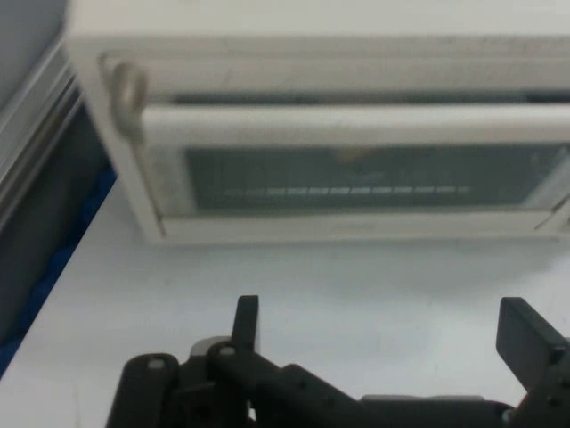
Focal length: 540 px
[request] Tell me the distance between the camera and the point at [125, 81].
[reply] roughly 33.0 centimetres
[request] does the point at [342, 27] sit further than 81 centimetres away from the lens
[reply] no
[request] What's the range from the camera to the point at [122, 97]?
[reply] roughly 32.1 centimetres
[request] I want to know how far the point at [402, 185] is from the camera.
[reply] roughly 53.4 centimetres
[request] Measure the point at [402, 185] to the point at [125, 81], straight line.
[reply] roughly 30.0 centimetres
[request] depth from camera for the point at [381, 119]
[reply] roughly 33.7 centimetres
